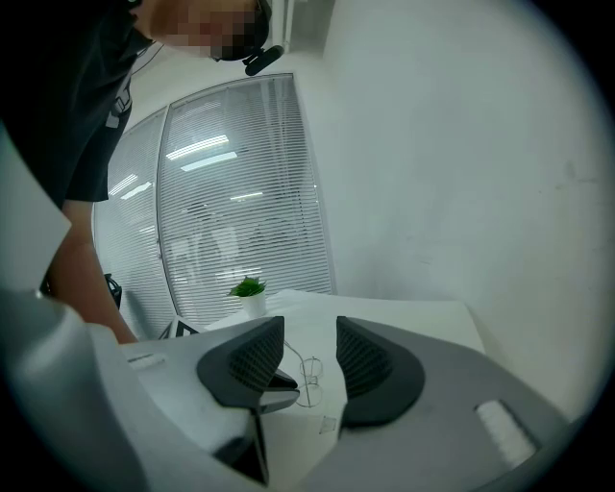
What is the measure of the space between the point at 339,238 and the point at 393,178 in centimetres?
44.7

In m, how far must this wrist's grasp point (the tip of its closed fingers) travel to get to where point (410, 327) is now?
0.43

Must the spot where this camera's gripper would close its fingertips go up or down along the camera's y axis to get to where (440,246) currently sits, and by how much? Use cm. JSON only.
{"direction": "up", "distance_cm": 4.8}

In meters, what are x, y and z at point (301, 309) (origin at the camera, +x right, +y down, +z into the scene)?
(-0.029, 0.266, 0.567)

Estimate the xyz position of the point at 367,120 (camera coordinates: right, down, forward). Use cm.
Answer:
(30.2, -63.5, 57.7)

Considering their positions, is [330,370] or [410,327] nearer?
[330,370]

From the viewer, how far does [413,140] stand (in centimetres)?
42.5

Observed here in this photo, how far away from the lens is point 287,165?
849mm

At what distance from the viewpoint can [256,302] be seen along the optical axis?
1.720 ft

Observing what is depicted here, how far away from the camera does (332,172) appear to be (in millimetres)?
818

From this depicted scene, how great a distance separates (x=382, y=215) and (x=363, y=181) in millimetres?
211

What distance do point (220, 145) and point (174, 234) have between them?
670mm

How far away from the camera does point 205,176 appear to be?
775 millimetres

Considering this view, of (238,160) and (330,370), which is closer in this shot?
(330,370)

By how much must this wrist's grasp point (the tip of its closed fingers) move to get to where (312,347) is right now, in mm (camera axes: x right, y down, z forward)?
(19, 226, 242)

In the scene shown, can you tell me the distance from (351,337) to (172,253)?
46.00 inches

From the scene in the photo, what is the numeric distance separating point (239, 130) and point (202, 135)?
285mm

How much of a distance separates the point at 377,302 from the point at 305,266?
48.8cm

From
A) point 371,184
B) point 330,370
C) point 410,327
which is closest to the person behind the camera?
point 330,370

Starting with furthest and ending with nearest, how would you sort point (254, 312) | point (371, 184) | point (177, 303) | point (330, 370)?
point (177, 303) → point (371, 184) → point (254, 312) → point (330, 370)

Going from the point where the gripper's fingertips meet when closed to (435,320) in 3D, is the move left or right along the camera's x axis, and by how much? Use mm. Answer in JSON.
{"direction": "right", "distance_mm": 395}

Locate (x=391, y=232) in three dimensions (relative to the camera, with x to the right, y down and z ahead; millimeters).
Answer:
(415, -65, 666)

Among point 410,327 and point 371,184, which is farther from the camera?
point 371,184

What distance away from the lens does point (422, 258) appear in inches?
21.43

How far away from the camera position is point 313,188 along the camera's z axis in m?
0.88

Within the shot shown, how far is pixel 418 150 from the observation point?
424 millimetres

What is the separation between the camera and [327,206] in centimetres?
87.6
